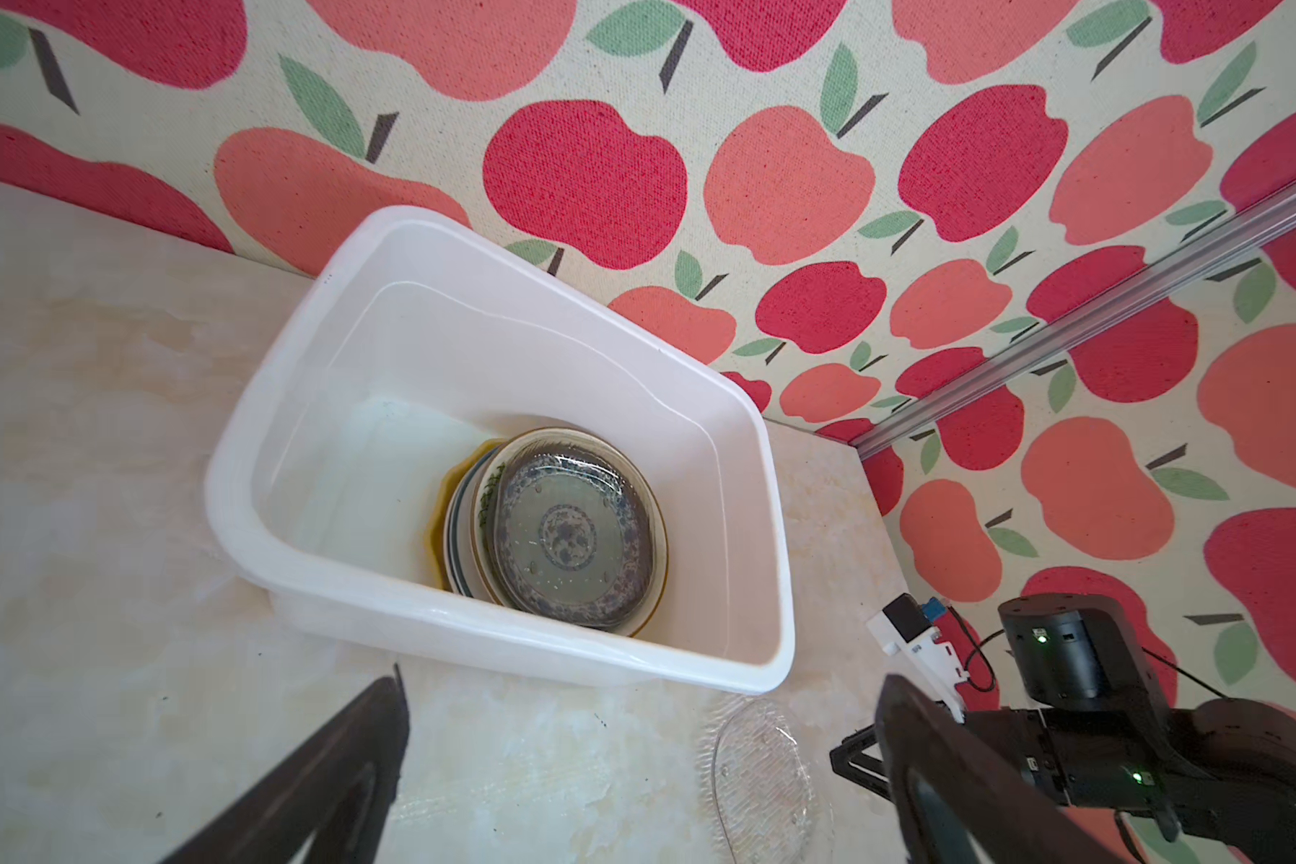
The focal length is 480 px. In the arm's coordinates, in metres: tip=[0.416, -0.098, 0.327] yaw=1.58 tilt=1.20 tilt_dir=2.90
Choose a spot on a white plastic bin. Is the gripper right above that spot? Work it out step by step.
White plastic bin: at (406, 218)
Where the gripper would land: (365, 789)
Error right in the picture ≈ -0.086 m (as if seen from straight overhead; perspective puts the point's pixel right of the landing spot)
Error up in the picture ≈ 0.260 m
Picture right, in the arm's axes = (cos(yaw), sin(yaw)) = (cos(1.58), sin(1.58)) = (-0.009, 1.000)
Picture up, in the arm's axes = (-sin(yaw), cos(yaw)) = (-1.000, -0.009)
Move = error right * picture right + error up * picture up = -0.086 * (-0.009, 1.000) + 0.260 * (-1.000, -0.009) = (-0.259, -0.088) m
Goal = tip + move = (0.416, -0.098) + (-0.259, -0.088) = (0.157, -0.186) m
Length of the move = sqrt((-0.259)^2 + (-0.088)^2) = 0.274 m
Lined up (within 0.02 m)? 0.274 >= 0.02, so no
